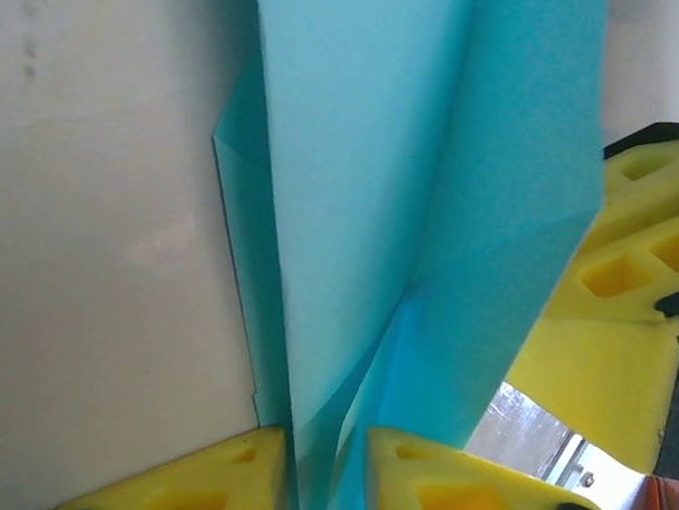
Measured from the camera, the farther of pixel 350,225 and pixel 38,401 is pixel 350,225.
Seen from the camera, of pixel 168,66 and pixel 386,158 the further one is pixel 386,158.
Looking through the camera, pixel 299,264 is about 80 mm away.
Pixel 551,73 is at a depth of 81 mm.
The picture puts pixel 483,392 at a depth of 96 mm.
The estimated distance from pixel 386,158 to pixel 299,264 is 23 mm.
